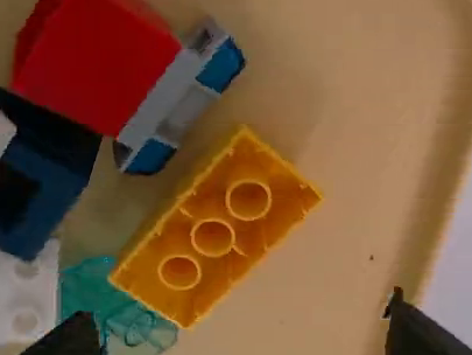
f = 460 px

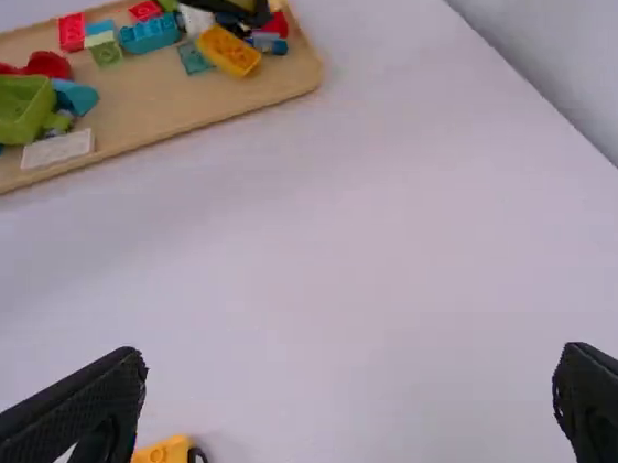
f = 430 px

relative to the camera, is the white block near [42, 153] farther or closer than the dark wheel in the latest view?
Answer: farther
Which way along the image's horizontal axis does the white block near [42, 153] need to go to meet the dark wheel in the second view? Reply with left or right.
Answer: right
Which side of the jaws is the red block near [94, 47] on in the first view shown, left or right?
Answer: left
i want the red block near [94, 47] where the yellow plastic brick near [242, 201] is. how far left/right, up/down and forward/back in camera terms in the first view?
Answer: right 0.037 metres / down 0.040 metres / forward 0.023 metres
